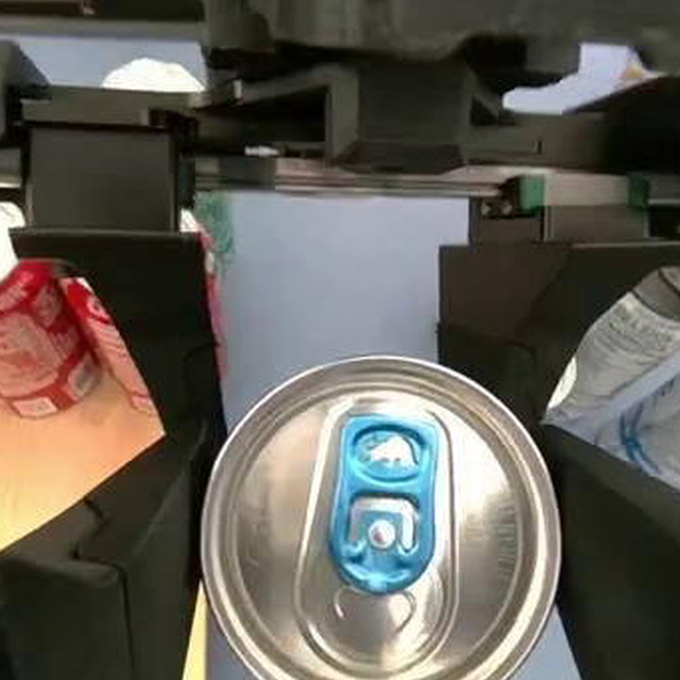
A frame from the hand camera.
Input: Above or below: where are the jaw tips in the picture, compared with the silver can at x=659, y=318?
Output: below
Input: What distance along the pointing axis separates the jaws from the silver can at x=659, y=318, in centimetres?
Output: approx. 17.8 cm
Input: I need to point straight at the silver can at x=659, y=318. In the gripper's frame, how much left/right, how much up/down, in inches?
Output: right by 5.6 in, then down by 1.4 in
